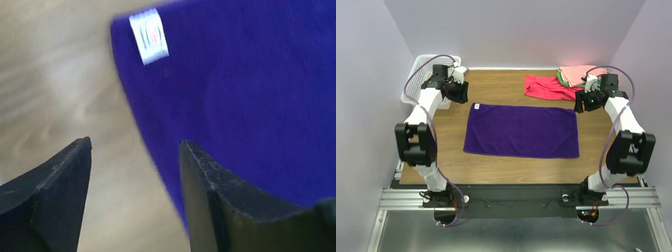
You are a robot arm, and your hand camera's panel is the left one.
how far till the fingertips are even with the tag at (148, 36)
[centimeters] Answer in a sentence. Along the tool axis, the tag at (148, 36) sits beyond the tool tip by 13.4 cm.
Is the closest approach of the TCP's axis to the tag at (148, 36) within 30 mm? No.
